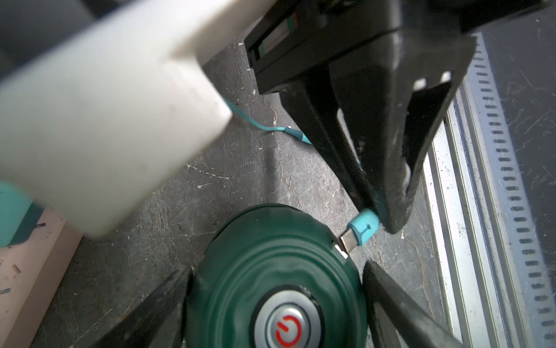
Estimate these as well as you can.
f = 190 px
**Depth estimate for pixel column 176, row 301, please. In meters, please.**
0.073 m.

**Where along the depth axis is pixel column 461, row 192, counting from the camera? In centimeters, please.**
22.2 cm.

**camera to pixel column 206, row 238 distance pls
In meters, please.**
0.179 m.

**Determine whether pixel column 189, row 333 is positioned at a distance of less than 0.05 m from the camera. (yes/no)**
No.

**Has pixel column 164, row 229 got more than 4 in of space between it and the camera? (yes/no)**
Yes.

